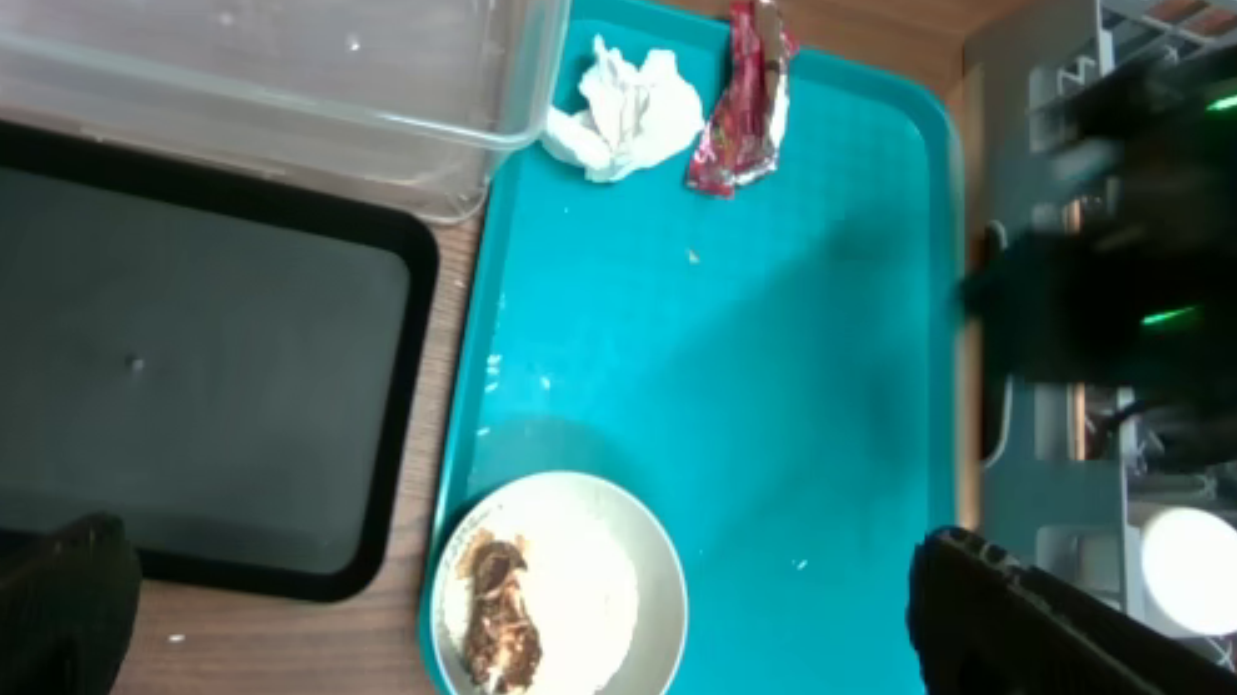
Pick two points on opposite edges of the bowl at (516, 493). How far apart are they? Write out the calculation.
Actual size ≈ 12.3 cm
Edge pixels: (433, 596), (685, 596)
Size in the image = 685 - 433 = 252 px
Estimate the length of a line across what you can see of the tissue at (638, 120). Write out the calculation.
Actual size ≈ 7.1 cm
Edge pixels: (581, 85), (683, 148)
Size in the image = √((683 - 581)² + (148 - 85)²) = 120 px
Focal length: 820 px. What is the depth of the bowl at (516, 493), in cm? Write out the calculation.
Depth = focal length · actual size / size in the image = 820 · 12.3 / 252 = 40.0 cm
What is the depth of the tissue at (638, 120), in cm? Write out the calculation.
Depth = focal length · actual size / size in the image = 820 · 7.1 / 120 = 48.5 cm
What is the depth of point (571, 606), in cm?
39.7
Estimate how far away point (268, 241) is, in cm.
42.3
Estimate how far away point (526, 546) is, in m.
0.401
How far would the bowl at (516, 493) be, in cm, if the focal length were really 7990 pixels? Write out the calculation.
Depth = focal length · actual size / size in the image = 7990 · 12.3 / 252 = 390.0 cm
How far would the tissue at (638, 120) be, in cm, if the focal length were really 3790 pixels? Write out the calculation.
Depth = focal length · actual size / size in the image = 3790 · 7.1 / 120 = 224.2 cm
